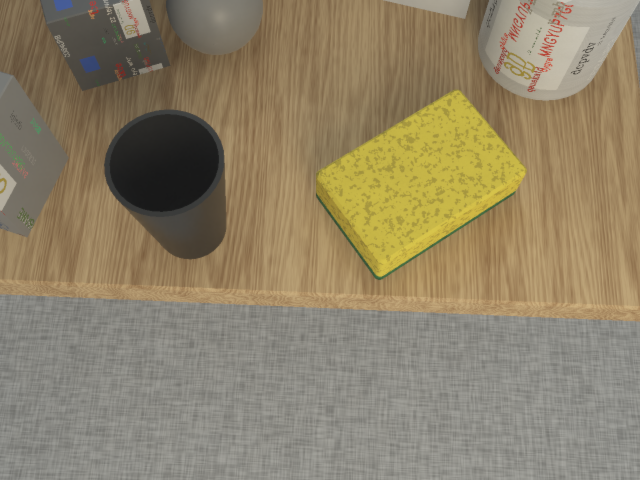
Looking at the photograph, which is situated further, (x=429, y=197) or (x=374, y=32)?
(x=374, y=32)

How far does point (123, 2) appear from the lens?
1.554 feet

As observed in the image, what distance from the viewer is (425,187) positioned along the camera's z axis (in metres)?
0.474

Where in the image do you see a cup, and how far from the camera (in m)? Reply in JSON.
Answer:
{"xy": [171, 179], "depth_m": 0.482}

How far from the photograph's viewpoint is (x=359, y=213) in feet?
1.535

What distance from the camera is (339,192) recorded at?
18.62 inches

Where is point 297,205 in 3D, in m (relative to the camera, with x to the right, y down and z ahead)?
(-0.015, -0.023, 0.507)

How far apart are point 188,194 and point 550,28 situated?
25.1cm

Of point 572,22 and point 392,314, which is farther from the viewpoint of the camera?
point 392,314

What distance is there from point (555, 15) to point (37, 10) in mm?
371

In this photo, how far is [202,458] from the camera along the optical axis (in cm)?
109.9

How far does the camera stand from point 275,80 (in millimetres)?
543

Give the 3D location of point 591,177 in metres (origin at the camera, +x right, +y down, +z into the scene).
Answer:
(0.184, -0.042, 0.514)

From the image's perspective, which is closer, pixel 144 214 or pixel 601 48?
pixel 144 214

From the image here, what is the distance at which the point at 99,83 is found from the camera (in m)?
0.537

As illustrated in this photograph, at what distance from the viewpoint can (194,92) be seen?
21.22 inches

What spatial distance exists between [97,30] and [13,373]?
2.639 ft

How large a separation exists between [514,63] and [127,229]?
0.280 m
